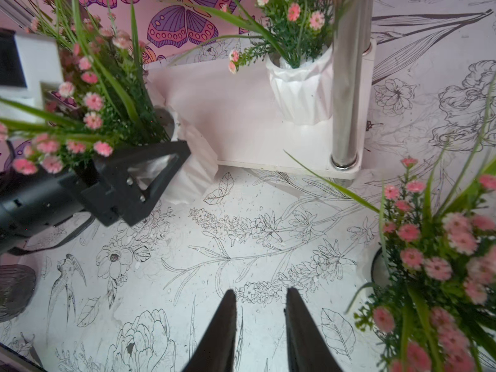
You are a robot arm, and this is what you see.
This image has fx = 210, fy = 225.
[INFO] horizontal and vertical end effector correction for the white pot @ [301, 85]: 43 mm right / 74 mm up.
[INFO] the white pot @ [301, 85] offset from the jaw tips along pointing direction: 183 mm.
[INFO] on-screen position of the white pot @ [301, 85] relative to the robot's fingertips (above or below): Above.
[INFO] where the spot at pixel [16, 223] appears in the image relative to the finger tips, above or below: Above.
